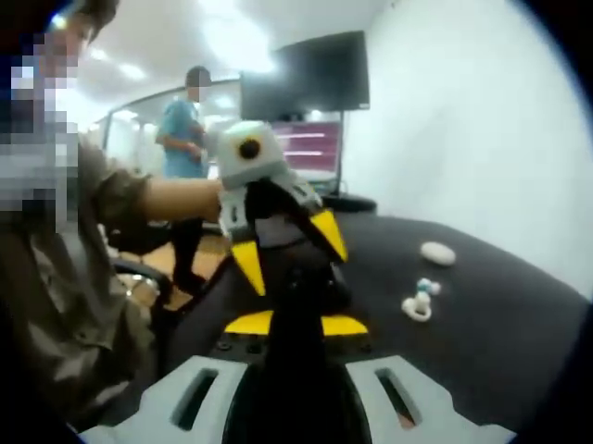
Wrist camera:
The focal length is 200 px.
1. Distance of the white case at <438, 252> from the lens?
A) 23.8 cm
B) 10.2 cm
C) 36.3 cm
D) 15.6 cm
A
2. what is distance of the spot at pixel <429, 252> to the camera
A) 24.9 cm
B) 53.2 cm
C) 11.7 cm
A
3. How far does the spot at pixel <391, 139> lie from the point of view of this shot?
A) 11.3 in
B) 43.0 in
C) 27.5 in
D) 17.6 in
B
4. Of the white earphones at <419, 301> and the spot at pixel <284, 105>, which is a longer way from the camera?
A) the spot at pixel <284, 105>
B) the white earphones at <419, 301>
A
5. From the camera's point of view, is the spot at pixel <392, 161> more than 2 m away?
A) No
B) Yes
A
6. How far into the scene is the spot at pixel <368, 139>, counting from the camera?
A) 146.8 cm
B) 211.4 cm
A
